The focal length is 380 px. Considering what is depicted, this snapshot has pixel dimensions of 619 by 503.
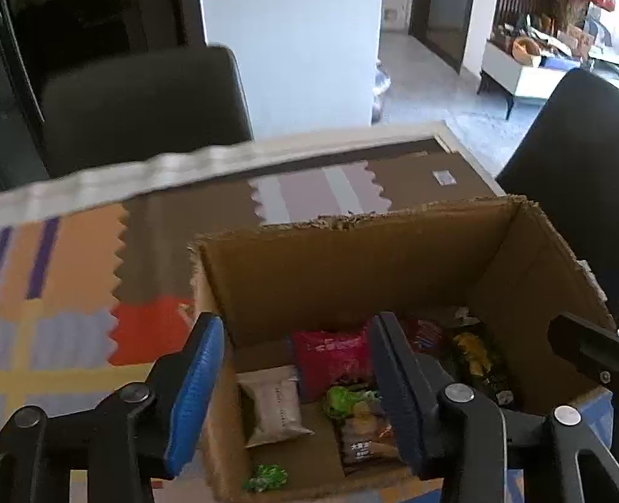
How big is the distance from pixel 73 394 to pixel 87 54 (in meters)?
3.247

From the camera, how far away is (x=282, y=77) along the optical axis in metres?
1.208

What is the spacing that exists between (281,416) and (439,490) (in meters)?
0.143

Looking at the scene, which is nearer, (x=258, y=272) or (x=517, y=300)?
(x=258, y=272)

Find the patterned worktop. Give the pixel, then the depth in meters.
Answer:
(54, 287), 0.361 meters

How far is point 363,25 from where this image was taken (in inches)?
44.05

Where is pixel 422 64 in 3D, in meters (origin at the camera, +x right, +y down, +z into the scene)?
(0.869, -1.396, 2.529)

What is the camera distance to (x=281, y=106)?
1292 mm

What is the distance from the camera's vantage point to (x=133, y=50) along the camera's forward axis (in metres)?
1.225

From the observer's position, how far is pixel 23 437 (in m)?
0.055

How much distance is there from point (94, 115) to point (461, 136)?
72.63 inches

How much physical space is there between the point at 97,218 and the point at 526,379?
50.3cm

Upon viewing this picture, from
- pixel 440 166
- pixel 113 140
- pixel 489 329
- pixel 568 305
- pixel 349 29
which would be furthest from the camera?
pixel 349 29

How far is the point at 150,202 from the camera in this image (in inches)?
17.76

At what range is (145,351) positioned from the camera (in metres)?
0.323

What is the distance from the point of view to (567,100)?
568 millimetres

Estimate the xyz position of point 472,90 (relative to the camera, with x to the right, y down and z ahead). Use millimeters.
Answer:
(1140, -1092, 2281)

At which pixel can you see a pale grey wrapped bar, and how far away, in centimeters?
[274, 406], 25.8 centimeters

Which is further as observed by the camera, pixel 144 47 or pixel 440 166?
pixel 144 47
